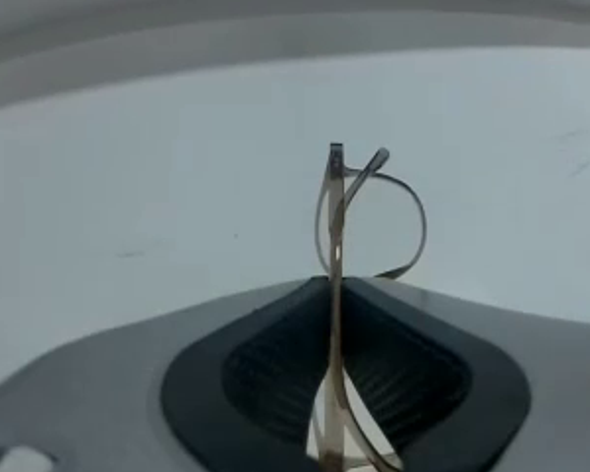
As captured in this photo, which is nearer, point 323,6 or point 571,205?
point 323,6

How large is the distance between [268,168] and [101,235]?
12.24 inches

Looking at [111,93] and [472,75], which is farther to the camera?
[472,75]

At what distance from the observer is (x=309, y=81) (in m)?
0.485

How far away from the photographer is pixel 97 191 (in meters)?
0.472

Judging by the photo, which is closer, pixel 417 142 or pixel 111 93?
pixel 111 93

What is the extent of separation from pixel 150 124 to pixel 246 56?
0.210 meters

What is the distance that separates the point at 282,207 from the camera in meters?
0.516

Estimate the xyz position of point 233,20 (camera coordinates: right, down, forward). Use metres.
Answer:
(-0.128, -0.385, 0.447)

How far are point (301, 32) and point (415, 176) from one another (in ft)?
1.187

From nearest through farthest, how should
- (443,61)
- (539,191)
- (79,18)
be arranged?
(79,18) < (443,61) < (539,191)

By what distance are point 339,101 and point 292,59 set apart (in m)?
0.119

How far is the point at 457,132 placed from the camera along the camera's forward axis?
0.542m

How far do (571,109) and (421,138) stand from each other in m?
0.566

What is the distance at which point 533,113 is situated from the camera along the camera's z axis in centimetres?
56.7

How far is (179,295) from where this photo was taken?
1.698ft

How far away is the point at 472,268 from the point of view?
0.593 m

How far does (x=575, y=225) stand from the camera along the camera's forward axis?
638 millimetres

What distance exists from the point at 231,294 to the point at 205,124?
0.291m

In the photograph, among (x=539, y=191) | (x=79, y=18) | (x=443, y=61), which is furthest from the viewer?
(x=539, y=191)

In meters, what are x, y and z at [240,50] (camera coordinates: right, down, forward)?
(-0.107, -0.325, 0.460)

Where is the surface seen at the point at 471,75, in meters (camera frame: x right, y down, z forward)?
(0.401, -0.342, 0.527)

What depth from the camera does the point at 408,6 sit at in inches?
18.97
